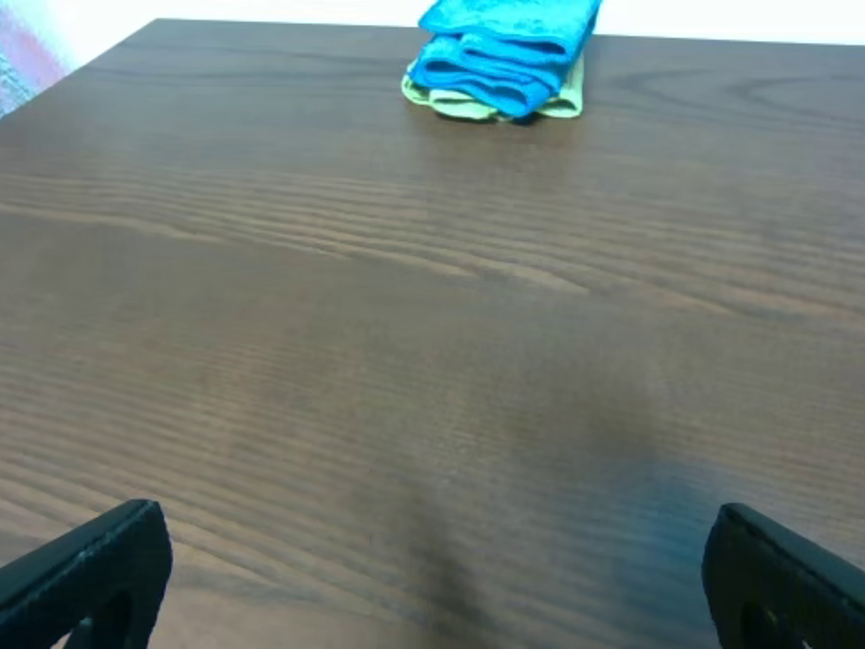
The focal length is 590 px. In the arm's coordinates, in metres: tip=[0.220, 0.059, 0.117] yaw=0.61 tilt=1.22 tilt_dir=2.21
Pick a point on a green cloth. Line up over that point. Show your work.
Green cloth: pixel (453, 101)
Going straight down, the gripper lands: below the picture
Gap right in the picture: about 0.006 m
Gap up in the picture: about 0.381 m
Picture right, in the arm's axes = (cos(yaw), sin(yaw)) = (cos(0.61), sin(0.61)) = (0.820, 0.573)
Picture up, in the arm's axes = (-sin(yaw), cos(yaw)) = (-0.573, 0.820)
Move = gap right * picture right + gap up * picture up = 0.006 * (0.820, 0.573) + 0.381 * (-0.573, 0.820) = (-0.213, 0.316) m
Target = tip + move = (0.220, 0.059) + (-0.213, 0.316) = (0.007, 0.375) m
Length of the move = sqrt((-0.213)^2 + 0.316^2) = 0.381 m
Lined up to begin with (within 0.02 m)? 0.381 >= 0.02, so no
